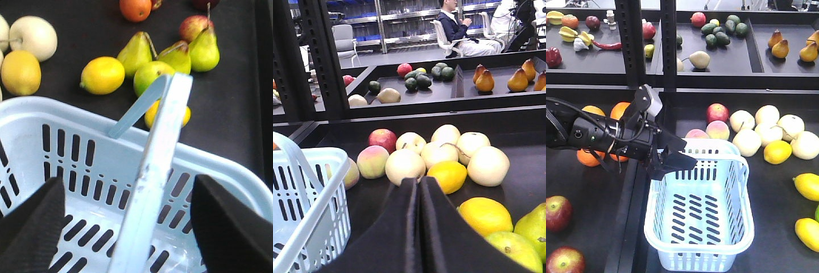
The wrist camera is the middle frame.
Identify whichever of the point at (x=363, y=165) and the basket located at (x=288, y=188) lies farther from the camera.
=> The point at (x=363, y=165)
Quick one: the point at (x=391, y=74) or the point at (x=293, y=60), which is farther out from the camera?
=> The point at (x=391, y=74)
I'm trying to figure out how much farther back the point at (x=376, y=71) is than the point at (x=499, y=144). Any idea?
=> Approximately 78.8 cm
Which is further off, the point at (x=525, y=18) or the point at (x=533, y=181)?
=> The point at (x=525, y=18)
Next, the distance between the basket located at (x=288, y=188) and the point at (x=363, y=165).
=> Approximately 16.9 cm
